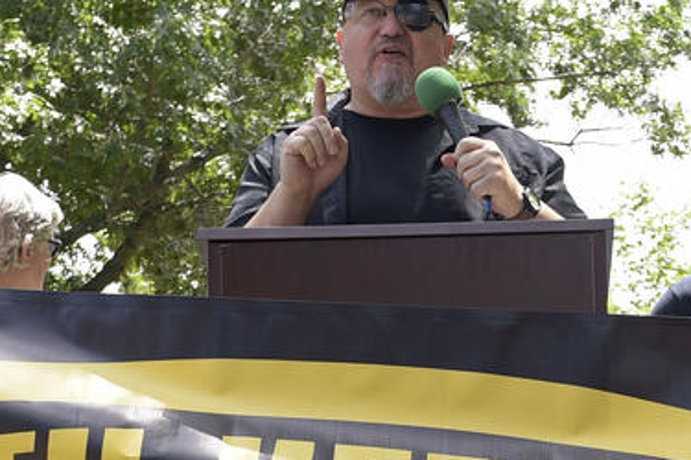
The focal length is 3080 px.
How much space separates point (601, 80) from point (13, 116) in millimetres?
10585

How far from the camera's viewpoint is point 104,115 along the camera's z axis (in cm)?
3345

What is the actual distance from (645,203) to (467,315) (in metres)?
65.3

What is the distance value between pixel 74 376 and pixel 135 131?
2855cm

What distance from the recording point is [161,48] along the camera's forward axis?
102 feet

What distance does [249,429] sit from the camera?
517cm

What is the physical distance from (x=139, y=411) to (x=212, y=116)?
27.2 m

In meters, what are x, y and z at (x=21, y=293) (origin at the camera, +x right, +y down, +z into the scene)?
(-0.56, 0.11, 5.30)

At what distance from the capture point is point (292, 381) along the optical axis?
5.23 m

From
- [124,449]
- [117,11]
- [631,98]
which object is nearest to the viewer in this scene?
[124,449]

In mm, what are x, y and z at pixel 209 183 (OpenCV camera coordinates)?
(-1599, -551, 36146)

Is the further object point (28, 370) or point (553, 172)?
point (553, 172)

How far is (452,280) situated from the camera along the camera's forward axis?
576 cm

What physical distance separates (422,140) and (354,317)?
2078 millimetres

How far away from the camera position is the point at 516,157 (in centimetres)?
705

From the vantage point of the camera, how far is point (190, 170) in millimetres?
34925

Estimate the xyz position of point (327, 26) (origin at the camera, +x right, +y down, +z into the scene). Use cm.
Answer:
(-19, -214, 3249)

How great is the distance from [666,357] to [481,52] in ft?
102

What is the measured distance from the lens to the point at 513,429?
16.9 ft

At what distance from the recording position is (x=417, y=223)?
20.7 ft

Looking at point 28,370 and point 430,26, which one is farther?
point 430,26

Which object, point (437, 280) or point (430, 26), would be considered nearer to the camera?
point (437, 280)

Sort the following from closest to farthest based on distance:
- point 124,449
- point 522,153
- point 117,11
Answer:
point 124,449, point 522,153, point 117,11
